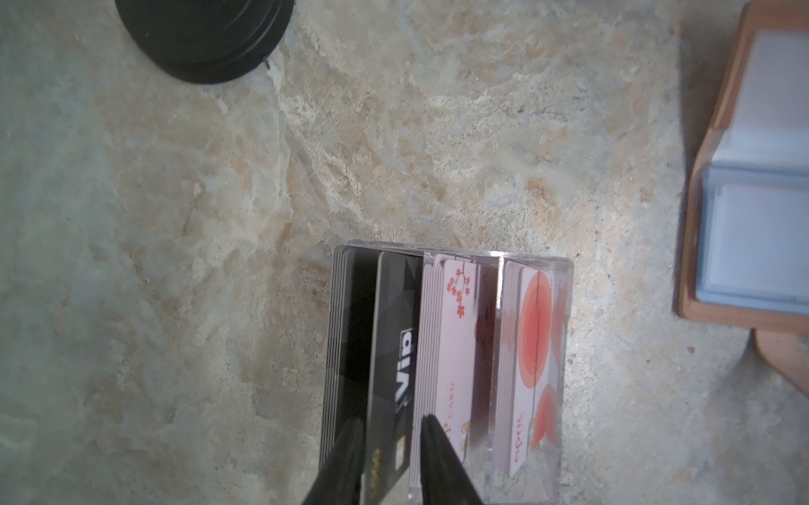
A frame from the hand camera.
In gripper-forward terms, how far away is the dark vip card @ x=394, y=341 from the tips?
1.8 centimeters ahead.
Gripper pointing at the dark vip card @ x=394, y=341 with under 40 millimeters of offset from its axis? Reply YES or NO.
YES
